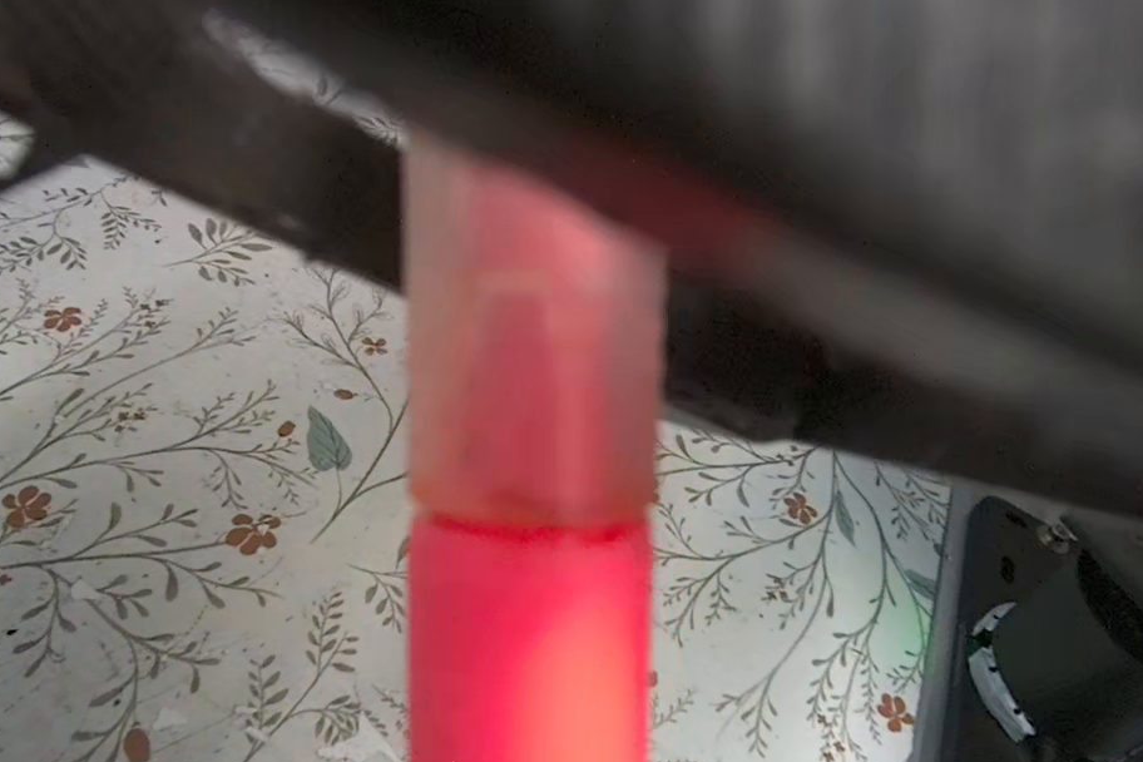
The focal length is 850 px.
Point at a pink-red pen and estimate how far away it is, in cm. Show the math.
Pixel: (528, 748)
Edges: (409, 679), (651, 679)
Span in pixels = 651 - 409 = 242 px
Physical span: about 1.7 cm
Distance from the camera = focal length * physical span / span in pixels = 850 * 1.7 / 242 = 6.0 cm
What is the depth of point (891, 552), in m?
0.383
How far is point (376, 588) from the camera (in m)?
0.306
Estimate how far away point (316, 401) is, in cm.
35.3
